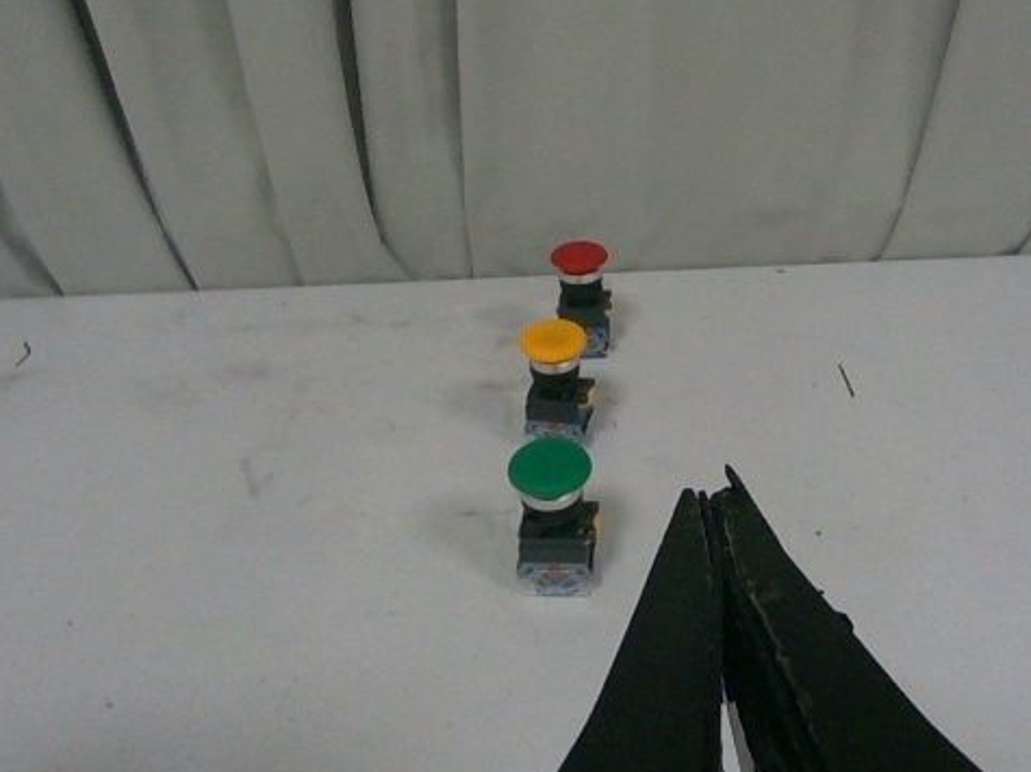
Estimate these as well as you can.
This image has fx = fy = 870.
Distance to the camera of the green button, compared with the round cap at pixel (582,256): closer.
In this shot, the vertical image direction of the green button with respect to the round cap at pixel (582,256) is down.
